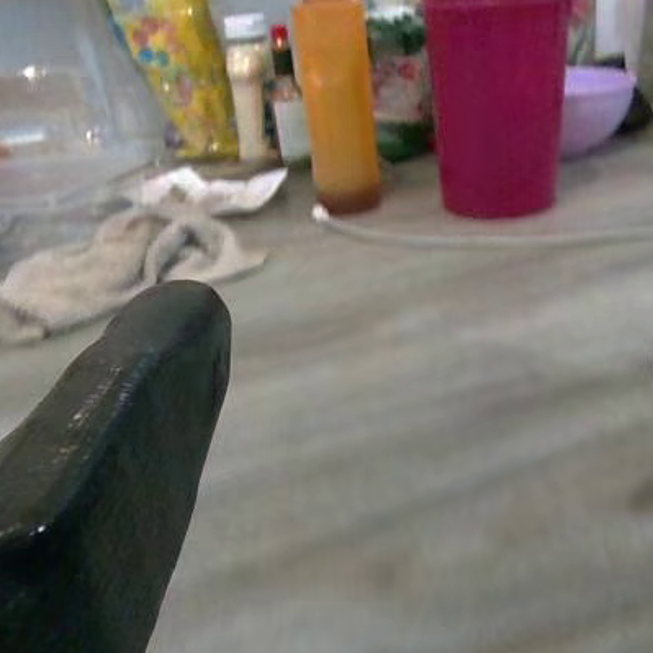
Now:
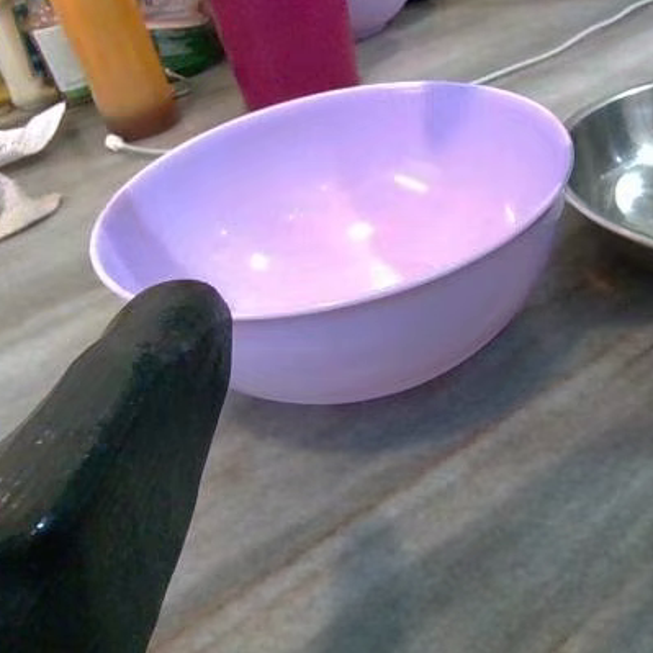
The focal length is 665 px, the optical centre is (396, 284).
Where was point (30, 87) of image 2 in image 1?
[257, 147]
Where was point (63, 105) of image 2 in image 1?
[283, 172]
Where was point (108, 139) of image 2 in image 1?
[316, 209]
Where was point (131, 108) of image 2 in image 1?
[342, 187]
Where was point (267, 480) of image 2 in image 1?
[414, 589]
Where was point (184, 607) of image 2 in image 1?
out of view
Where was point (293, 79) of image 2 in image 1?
[494, 190]
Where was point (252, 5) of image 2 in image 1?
[474, 120]
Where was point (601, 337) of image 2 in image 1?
out of view
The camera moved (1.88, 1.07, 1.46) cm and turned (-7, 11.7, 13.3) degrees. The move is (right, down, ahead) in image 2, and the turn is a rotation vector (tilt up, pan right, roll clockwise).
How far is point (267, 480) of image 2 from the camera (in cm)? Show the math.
Match in image 1: (414, 589)
Lens distortion: small
Without the rotation = (414, 589) rotated by (7, -11.7, -13.3) degrees = (339, 501)
Parallax in x = 339 - 267 = 72 px
Pixels from centre = 339 - 396 = -57 px
Depth = (focal length * move right - pixels from centre * move ahead) / parallax = (665 * 1.88 - (-57) * 1.46) / 72 = (1250.2 - (-83.22)) / 72 = 1333.42 / 72 = 18.5 cm
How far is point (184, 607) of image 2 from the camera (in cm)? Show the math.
Match in image 1: out of view, so can't triangulate
Estimated depth ~ 15.5 cm
